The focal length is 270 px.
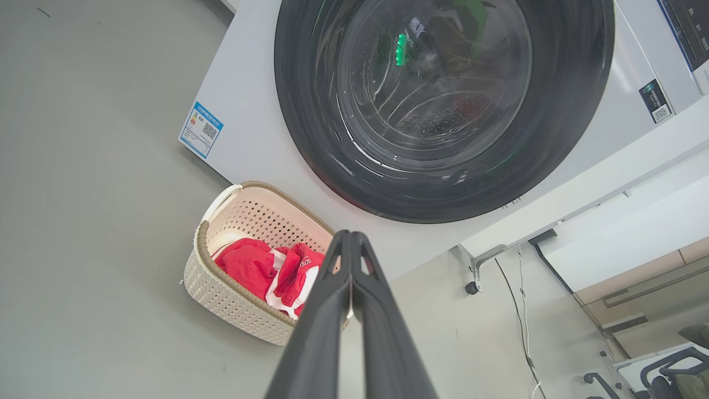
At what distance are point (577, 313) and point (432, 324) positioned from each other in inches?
124.38

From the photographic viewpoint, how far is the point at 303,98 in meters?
0.46

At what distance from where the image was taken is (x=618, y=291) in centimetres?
311.4

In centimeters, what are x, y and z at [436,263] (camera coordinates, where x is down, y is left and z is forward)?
(22.2, -35.6, 120.2)

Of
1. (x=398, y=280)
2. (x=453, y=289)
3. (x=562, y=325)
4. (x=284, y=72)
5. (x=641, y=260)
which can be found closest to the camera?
(x=284, y=72)

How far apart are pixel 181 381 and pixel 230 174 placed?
398 mm

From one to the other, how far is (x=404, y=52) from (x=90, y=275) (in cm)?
59.2

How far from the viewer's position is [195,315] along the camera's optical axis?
1.472 ft

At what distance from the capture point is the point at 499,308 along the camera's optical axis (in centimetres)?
143.0

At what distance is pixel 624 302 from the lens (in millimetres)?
3148

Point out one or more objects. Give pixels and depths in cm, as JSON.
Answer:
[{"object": "basket", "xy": [222, 288], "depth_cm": 38.6}]

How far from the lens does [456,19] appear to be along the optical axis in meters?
0.40

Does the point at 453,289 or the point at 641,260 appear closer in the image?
the point at 453,289

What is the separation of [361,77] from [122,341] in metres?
0.55

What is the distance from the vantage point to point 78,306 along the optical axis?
1.148ft

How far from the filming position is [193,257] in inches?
15.17

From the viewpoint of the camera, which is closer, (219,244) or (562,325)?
(219,244)

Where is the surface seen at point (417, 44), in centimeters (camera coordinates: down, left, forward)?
(-27.7, -10.2, 43.8)
